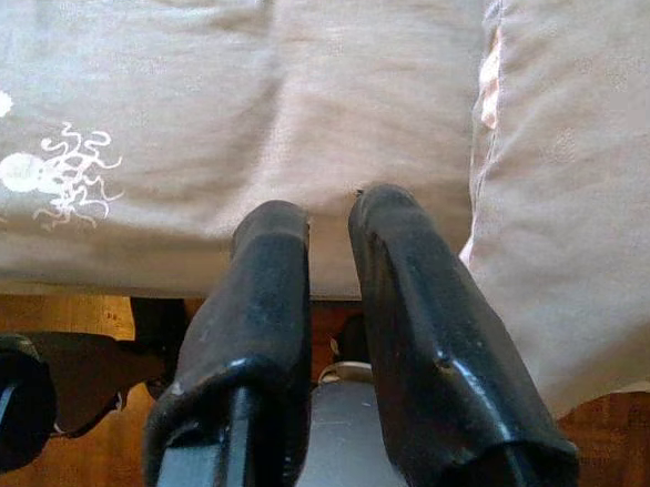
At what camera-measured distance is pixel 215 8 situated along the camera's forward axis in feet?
0.798

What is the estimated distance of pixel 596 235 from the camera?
0.565 ft

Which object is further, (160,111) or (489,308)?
(160,111)

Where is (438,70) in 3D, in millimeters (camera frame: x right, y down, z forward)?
(56, -86, 220)

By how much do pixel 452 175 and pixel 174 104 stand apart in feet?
0.508

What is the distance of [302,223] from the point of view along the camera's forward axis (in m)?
0.088

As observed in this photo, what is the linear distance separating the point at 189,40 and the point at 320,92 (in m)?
0.080

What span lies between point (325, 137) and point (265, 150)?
0.034 metres

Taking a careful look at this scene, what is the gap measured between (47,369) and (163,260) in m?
0.200

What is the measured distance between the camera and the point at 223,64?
0.242m

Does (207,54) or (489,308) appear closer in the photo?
(489,308)

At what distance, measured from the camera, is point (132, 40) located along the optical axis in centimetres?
24.5

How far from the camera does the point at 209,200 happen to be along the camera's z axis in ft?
0.814

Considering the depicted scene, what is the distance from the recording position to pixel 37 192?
257 millimetres

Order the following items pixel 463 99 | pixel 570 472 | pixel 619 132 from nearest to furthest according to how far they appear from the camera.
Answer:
pixel 570 472
pixel 619 132
pixel 463 99

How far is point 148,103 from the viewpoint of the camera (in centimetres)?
24.4

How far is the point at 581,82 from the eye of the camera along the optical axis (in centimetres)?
17.6

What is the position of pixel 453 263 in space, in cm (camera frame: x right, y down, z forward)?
(2.0, 0.3, 6.9)

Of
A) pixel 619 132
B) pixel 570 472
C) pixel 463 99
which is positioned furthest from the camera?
pixel 463 99

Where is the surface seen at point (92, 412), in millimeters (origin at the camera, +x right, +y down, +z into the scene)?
(-243, 176, 457)

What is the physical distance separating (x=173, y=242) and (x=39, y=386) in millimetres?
214

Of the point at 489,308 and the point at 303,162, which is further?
the point at 303,162

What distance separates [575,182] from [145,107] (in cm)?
21.7
